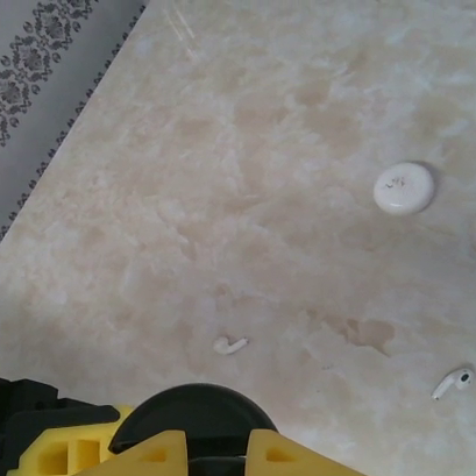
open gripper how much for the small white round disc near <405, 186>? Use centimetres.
The width of the small white round disc near <405, 186> is 4.8 centimetres.
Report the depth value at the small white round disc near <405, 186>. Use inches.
From where the picture was taken, the small white round disc near <405, 186> is about 15.3 inches away.
